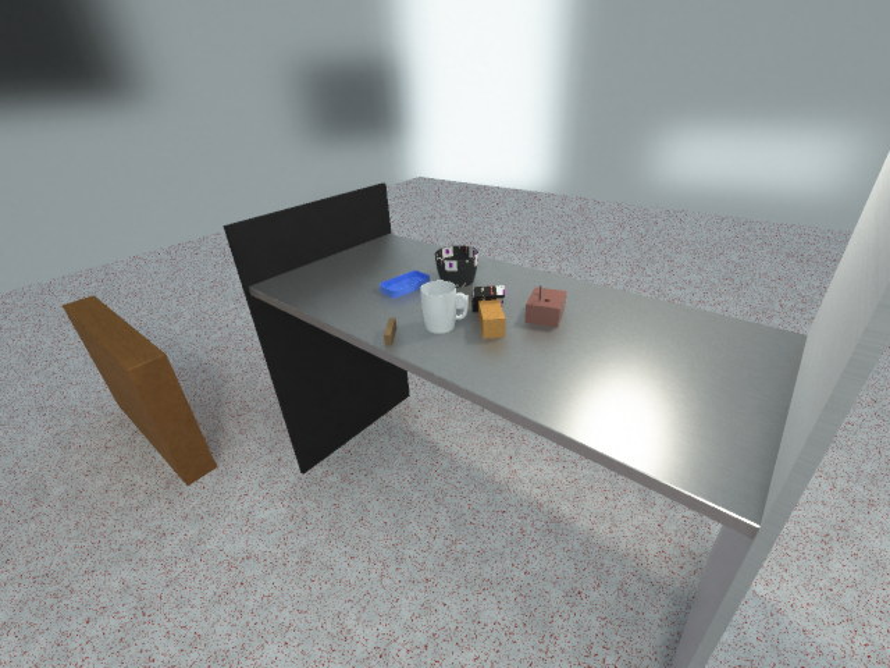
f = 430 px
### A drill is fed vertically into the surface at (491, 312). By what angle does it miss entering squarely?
1 deg

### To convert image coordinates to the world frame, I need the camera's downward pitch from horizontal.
31 deg

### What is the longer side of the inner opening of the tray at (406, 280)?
0.14 m

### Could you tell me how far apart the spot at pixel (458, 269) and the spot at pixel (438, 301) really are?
0.26 m

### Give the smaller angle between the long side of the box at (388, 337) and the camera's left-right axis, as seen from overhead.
87 deg

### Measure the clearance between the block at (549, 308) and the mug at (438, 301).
0.14 m

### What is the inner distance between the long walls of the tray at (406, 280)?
0.08 m

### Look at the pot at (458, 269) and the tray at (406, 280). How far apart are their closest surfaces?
0.03 m

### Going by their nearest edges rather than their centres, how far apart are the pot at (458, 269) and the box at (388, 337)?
0.26 m

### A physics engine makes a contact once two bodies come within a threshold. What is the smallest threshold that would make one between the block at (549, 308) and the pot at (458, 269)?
0.21 m

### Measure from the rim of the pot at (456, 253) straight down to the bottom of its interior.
0.08 m

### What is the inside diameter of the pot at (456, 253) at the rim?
0.12 m

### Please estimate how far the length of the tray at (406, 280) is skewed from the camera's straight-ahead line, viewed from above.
49 deg

